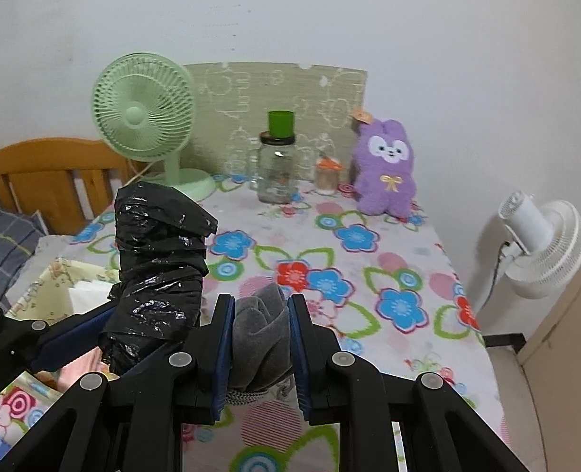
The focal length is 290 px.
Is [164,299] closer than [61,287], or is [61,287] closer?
[164,299]

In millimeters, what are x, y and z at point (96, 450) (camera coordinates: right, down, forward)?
(-43, 51, 43)

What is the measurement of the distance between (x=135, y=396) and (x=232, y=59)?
677mm

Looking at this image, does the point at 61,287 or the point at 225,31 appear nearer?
the point at 61,287

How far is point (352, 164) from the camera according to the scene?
692mm

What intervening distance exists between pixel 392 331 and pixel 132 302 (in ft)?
1.065

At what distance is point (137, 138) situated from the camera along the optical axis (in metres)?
0.451

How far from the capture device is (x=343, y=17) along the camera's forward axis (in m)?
0.497

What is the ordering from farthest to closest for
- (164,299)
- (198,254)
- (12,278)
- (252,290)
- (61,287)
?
(12,278)
(252,290)
(61,287)
(198,254)
(164,299)

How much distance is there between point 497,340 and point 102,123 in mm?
1665

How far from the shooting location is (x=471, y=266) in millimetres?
834

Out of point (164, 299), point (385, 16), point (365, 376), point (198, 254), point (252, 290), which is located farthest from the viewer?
point (385, 16)

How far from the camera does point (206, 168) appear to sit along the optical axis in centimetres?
72.5

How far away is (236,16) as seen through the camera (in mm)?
506

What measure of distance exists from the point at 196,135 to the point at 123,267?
0.621 m

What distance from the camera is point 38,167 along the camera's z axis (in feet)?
2.275

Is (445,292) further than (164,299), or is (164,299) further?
(445,292)

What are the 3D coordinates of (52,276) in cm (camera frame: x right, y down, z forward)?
(-27.2, 5.0, 25.3)

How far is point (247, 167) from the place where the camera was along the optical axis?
716 millimetres

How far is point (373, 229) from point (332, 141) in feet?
0.816

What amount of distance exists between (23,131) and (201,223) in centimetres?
106.3

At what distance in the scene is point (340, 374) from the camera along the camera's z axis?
0.074m

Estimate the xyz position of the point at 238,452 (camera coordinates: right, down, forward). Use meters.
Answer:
(-0.042, 0.204, 0.216)
